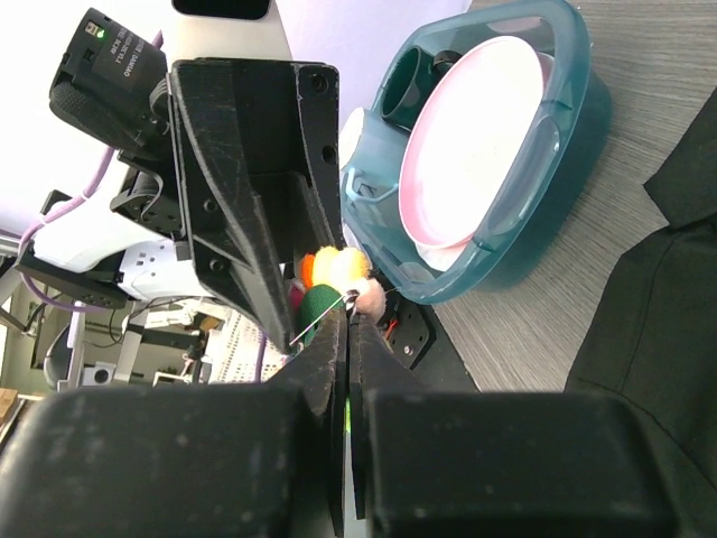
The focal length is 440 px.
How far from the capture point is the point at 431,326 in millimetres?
472

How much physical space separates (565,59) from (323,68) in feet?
0.576

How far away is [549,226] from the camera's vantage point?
357 mm

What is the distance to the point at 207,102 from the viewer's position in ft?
0.581

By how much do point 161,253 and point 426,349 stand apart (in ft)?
1.023

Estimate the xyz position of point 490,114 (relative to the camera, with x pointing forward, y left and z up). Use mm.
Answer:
(408, -121, 143)

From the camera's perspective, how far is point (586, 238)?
1.061 feet

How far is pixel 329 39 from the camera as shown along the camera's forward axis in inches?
25.08

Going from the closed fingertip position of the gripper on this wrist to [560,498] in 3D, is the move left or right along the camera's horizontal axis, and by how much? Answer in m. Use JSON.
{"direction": "right", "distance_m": 0.016}

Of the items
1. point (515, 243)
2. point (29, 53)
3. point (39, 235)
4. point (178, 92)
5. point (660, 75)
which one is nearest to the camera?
point (178, 92)

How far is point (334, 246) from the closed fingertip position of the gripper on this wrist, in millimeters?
45

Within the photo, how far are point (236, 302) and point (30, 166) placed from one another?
0.664 meters

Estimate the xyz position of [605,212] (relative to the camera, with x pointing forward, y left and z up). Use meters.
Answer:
(0.314, -0.177, 0.040)

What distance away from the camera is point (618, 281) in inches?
10.55

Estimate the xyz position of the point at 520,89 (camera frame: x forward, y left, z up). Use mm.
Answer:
(366, -135, 151)

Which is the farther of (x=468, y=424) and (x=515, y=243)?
(x=515, y=243)

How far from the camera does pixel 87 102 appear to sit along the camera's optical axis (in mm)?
234

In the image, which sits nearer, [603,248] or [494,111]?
[603,248]

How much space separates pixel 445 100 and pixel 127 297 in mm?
421

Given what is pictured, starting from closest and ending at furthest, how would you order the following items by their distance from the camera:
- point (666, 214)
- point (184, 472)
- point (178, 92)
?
point (184, 472) → point (178, 92) → point (666, 214)

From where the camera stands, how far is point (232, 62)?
0.184m

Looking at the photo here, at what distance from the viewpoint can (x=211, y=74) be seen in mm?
177

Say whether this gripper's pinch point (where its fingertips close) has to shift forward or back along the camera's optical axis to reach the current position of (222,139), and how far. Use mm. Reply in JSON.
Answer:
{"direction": "forward", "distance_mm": 29}

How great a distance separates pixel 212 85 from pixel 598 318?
0.851ft

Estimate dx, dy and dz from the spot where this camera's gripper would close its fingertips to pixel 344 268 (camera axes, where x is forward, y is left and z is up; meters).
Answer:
(0.010, 0.003, 0.018)

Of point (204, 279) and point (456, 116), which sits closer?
point (204, 279)

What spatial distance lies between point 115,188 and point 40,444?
391 mm
